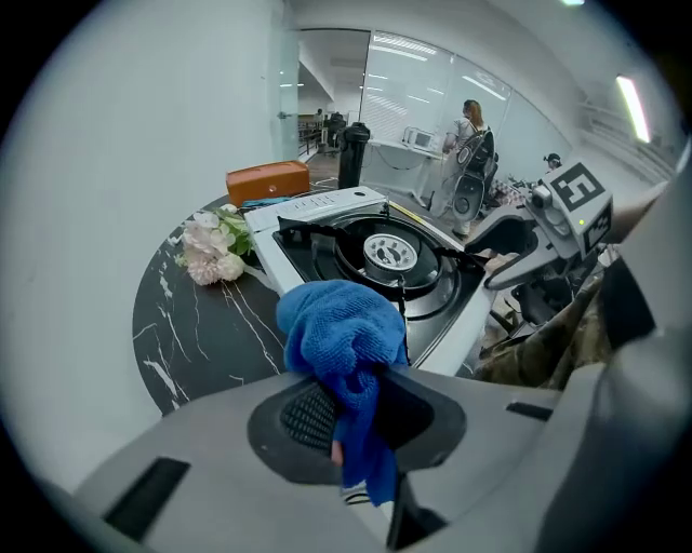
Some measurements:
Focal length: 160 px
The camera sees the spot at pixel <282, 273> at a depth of 155 mm.
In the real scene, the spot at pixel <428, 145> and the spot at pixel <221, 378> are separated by 2660 mm, point to point.
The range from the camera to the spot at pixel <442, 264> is 186 mm.
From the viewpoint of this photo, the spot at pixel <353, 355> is 77 mm away.
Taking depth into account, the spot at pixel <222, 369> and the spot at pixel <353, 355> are 191 mm apart.
